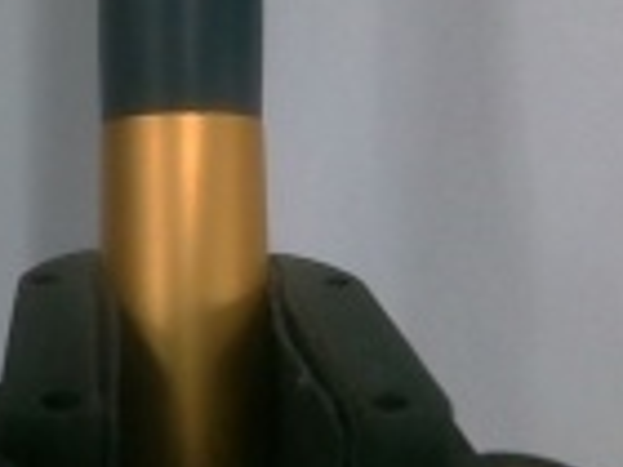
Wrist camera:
Estimate the camera's range to the spot at <371, 375>. Give it in meters. Number only. 0.078
Measure the straight-line distance from the spot at <153, 446> to the gold ferrule seen at <180, 344>. Give it in meters. Number only. 0.010
In this picture, how far from the camera is the spot at <153, 446>? Give it in meters. Number only. 0.088
